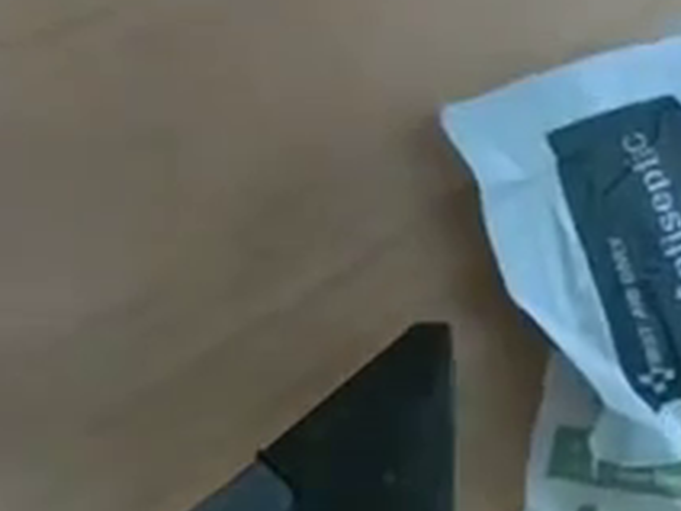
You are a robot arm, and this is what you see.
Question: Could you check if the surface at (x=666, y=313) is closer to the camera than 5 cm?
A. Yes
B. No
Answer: B

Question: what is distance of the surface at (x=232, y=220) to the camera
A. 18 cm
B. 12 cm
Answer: B

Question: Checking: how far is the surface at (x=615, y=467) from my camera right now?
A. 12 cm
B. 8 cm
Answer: A

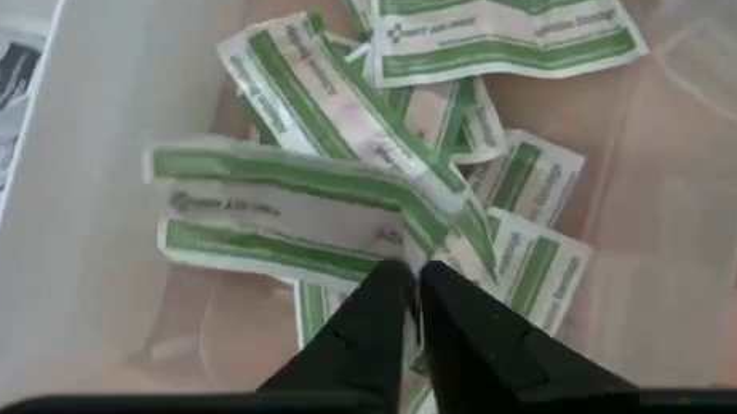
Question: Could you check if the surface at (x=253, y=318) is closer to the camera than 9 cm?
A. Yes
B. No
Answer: B

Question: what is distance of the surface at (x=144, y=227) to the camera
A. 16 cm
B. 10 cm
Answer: A

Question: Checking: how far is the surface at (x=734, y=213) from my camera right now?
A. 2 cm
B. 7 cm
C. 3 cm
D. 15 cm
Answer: D

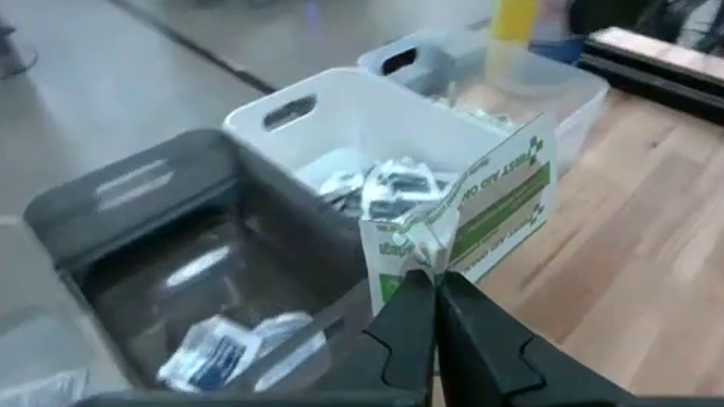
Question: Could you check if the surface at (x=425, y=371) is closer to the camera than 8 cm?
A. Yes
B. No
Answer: A

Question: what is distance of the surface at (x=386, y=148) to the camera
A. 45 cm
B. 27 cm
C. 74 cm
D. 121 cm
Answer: A

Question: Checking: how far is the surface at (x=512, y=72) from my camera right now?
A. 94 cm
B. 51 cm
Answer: B

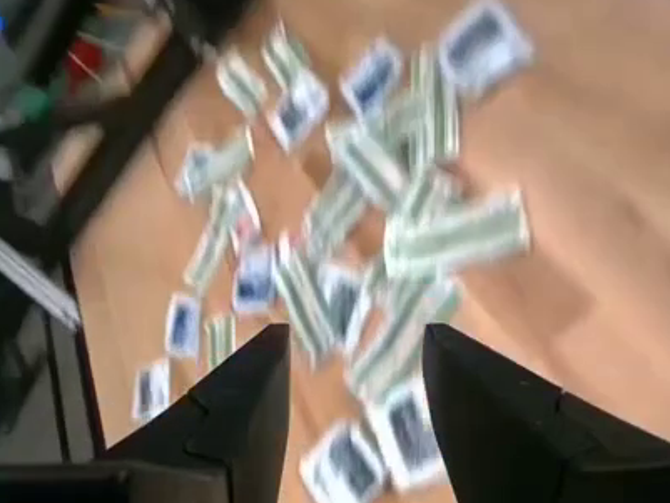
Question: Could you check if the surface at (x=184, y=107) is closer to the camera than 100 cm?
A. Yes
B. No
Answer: A

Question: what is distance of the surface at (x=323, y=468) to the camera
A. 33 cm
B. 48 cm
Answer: A

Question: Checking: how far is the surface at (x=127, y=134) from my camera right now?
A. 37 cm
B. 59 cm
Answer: B

